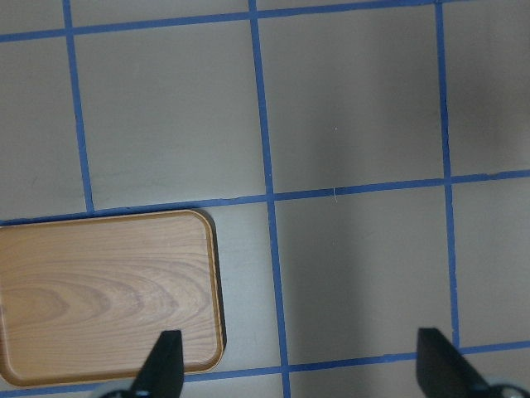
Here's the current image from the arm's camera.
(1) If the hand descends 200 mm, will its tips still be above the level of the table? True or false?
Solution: True.
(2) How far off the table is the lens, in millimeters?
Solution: 515 mm.
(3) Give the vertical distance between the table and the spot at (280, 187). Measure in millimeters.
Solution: 0 mm.
